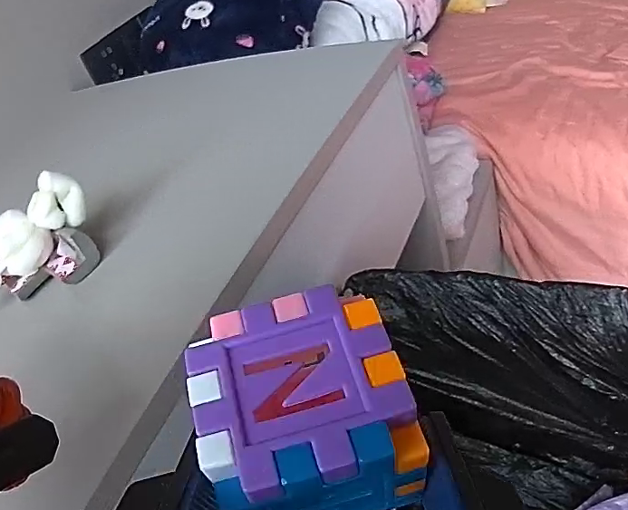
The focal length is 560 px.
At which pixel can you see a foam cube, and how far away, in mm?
(297, 413), 94 mm

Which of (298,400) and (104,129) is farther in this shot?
(104,129)

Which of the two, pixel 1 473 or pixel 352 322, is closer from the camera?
pixel 352 322

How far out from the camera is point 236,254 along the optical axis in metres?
0.313

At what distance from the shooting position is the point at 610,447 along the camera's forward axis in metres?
0.382

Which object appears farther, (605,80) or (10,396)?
(605,80)

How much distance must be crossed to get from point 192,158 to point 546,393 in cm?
31.6

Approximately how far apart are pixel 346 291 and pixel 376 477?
292 millimetres

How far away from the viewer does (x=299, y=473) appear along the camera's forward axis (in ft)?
0.285

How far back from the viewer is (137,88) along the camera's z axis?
0.605 meters

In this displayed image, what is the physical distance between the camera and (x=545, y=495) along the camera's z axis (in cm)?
40.3

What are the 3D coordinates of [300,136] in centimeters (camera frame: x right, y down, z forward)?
(-1.0, -8.4, 39.0)

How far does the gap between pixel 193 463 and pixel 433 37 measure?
1.183 m

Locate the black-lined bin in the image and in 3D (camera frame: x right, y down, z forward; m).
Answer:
(594, 338), at (0.177, 0.050, 0.317)

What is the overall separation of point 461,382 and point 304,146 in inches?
8.13

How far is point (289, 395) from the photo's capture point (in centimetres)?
9.6

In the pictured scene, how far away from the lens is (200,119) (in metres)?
0.468

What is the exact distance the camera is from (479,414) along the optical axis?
0.407 m

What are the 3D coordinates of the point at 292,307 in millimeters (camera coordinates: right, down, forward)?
(-4, 10, 108)
